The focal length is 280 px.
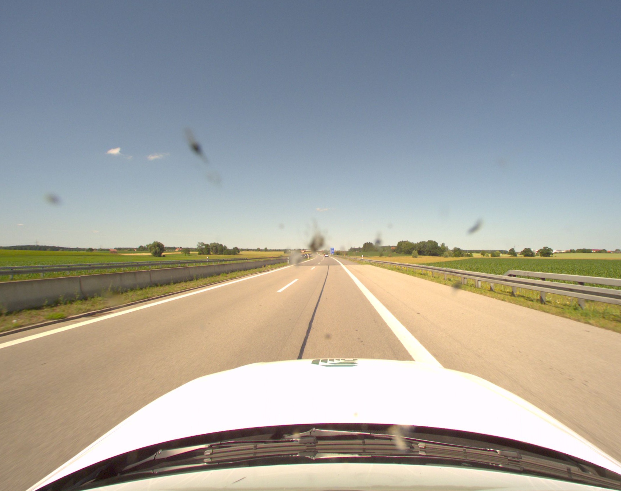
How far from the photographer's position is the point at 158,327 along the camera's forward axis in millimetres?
6462

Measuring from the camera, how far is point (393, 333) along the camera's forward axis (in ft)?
17.3

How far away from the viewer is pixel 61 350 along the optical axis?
5.10m

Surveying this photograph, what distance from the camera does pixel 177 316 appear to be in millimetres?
7611

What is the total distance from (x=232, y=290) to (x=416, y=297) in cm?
795

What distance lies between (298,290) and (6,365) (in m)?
8.88

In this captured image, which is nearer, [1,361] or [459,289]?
[1,361]

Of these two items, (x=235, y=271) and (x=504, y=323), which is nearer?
(x=504, y=323)

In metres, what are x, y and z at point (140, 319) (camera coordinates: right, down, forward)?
(-4.30, 1.86, 7.49)

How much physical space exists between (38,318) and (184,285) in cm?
724

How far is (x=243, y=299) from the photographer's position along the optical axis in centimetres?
1010

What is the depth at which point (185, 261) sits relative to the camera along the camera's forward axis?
4199cm

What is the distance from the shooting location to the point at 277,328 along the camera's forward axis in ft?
19.8

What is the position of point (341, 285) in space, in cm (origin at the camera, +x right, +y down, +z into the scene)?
(160, 198, 1406)

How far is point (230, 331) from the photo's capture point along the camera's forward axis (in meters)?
5.79

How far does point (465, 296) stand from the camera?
9322 mm

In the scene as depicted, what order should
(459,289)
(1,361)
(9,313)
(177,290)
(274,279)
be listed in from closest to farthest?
(1,361)
(9,313)
(459,289)
(177,290)
(274,279)

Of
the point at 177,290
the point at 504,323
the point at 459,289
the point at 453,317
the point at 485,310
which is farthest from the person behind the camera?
the point at 177,290

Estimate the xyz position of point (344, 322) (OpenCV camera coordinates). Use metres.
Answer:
(0.78, 1.72, 6.26)

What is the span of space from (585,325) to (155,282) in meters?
15.2

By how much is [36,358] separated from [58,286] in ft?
18.2

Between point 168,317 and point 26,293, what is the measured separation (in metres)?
4.14
